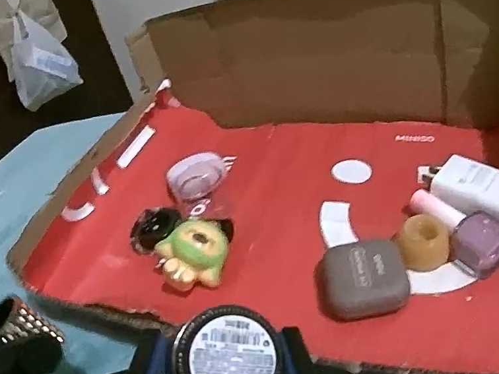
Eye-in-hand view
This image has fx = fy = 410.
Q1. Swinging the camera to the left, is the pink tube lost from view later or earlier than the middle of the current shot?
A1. Earlier.

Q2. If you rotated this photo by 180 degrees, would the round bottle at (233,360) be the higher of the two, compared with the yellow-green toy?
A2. Yes.

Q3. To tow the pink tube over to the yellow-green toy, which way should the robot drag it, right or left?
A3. Left.

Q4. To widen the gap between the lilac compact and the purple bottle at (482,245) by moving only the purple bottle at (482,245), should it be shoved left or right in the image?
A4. Right.

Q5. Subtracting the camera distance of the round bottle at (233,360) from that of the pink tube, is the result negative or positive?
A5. Positive.

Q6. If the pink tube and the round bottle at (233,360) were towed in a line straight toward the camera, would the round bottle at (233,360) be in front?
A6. Yes.

